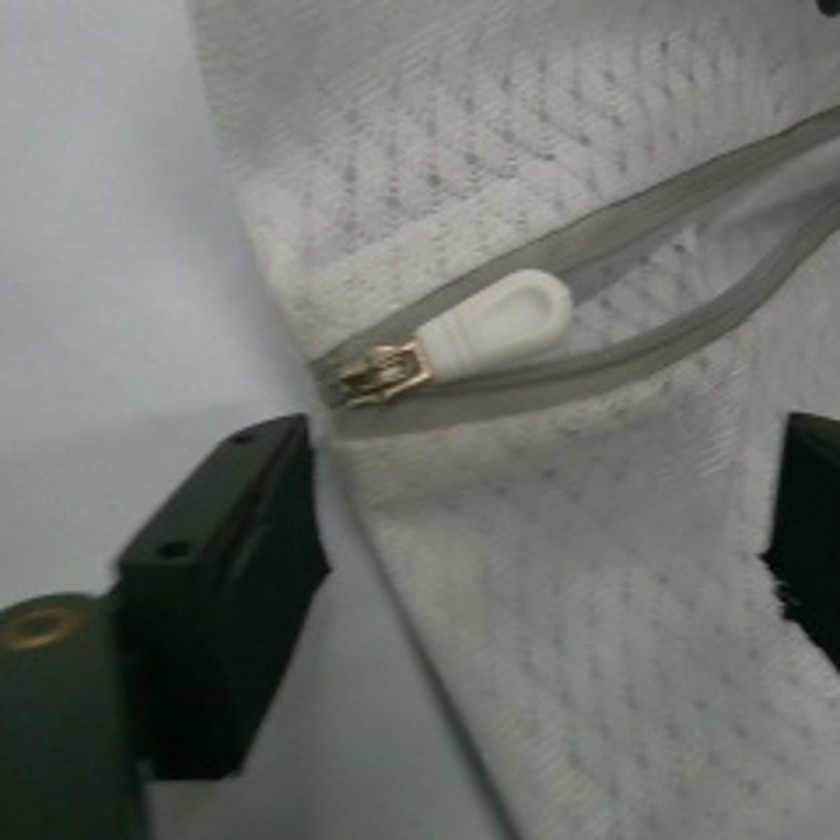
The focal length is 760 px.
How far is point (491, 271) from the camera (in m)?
0.125
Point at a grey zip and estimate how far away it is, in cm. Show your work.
Pixel: (708, 316)
Edge pixels: (598, 212), (668, 361)
Apparent size = √((668 - 598)² + (361 - 212)²) = 165 px
True size ≈ 2.9 cm
Depth = focal length · true size / apparent size = 760 · 2.9 / 165 = 13.4 cm
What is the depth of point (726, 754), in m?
0.125
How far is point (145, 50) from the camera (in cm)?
12.4
